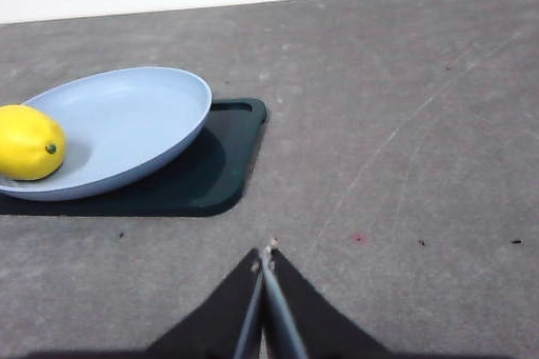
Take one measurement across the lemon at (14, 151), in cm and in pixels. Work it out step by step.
True span: about 5.6 cm
Endpoints: (3, 175), (36, 109)
Apparent span = sqrt((36 - 3)^2 + (175 - 109)^2) = 74 px
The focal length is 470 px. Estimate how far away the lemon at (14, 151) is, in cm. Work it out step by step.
Distance from the camera = focal length * true span / apparent span = 470 * 5.6 / 74 = 35.6 cm
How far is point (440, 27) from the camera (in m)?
0.568
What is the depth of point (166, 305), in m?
0.272
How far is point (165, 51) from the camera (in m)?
0.621
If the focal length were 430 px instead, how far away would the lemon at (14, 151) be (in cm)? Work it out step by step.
Distance from the camera = focal length * true span / apparent span = 430 * 5.6 / 74 = 32.5 cm
